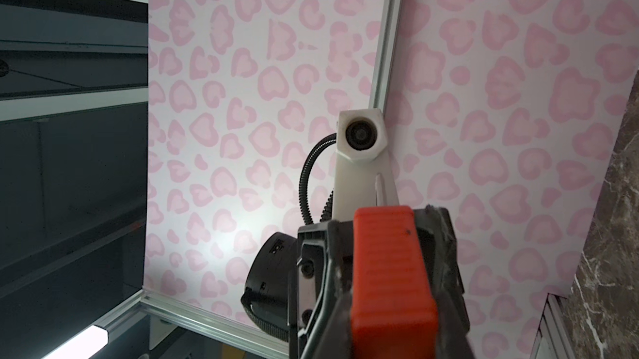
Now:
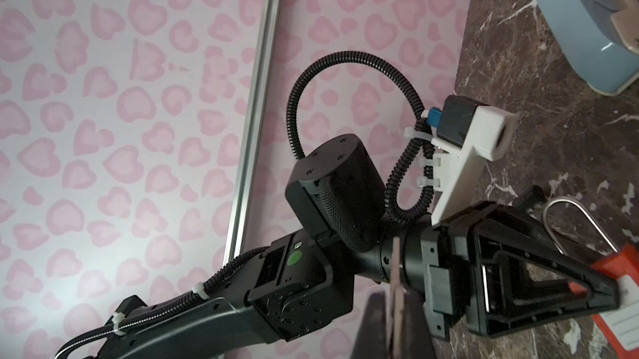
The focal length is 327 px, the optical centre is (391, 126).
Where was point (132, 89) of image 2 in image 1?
[269, 68]
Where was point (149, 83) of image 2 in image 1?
[282, 62]
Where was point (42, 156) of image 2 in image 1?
[205, 129]
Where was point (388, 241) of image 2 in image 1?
moved
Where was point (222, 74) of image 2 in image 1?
[347, 51]
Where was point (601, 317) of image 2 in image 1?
moved
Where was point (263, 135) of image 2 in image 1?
[387, 117]
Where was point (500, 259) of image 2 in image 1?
moved
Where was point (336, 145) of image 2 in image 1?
moved
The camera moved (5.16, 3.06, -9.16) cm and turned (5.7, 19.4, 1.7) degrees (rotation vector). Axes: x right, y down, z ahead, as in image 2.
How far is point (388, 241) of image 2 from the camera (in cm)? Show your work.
In image 1: it moved, so can't triangulate
Estimated depth ≈ 25.5 cm
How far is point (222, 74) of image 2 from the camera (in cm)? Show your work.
In image 1: (347, 51)
Lens distortion: small
Without the rotation = (347, 51) rotated by (-5.7, -19.4, -1.7) degrees = (224, 82)
Parallax in y = 82 - 74 = 8 px, too small to triangulate
Estimated depth ≈ 67.1 cm
